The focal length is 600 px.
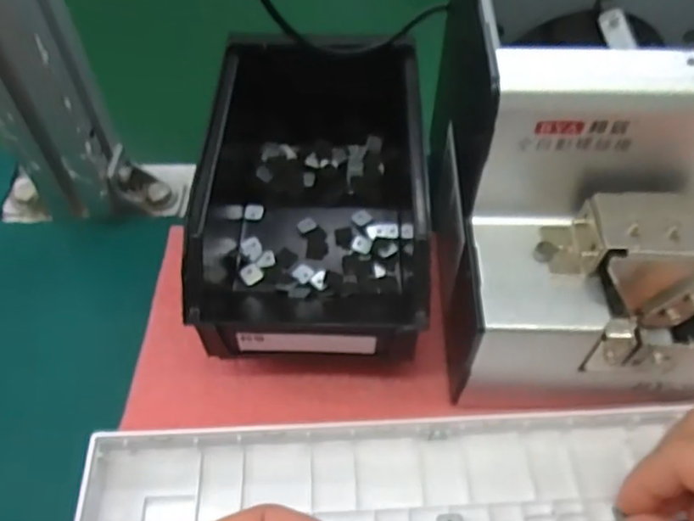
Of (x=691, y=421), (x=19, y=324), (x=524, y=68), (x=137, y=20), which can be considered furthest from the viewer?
(x=137, y=20)

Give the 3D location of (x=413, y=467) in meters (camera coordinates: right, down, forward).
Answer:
(0.029, 0.091, 0.266)

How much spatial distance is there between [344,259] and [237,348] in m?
0.088

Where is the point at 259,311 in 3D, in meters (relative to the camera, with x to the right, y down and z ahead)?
(-0.047, 0.028, 0.325)

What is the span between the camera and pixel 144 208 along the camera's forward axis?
357 millimetres

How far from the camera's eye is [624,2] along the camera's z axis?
268 millimetres

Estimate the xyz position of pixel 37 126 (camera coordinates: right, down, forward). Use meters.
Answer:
(-0.155, -0.067, 0.303)

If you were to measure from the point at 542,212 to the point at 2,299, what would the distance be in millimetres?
312

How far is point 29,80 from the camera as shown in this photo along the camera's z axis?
10.95 inches

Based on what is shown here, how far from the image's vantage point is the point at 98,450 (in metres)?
0.257

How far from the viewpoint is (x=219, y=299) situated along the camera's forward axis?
314 millimetres

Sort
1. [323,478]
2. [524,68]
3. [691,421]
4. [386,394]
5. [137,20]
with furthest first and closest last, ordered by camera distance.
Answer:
[137,20] → [386,394] → [323,478] → [691,421] → [524,68]

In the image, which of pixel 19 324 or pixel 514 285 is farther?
pixel 19 324

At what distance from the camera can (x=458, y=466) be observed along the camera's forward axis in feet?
0.870

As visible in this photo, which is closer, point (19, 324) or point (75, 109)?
point (75, 109)

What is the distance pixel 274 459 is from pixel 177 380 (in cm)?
6.2

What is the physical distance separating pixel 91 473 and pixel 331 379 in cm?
11.2

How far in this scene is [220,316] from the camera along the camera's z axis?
0.312 m

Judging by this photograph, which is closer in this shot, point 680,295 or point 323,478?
point 680,295

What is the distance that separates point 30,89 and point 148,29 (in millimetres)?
239

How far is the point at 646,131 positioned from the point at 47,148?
280 millimetres

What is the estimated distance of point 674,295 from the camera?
0.227m

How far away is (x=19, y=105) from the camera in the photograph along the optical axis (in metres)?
0.294
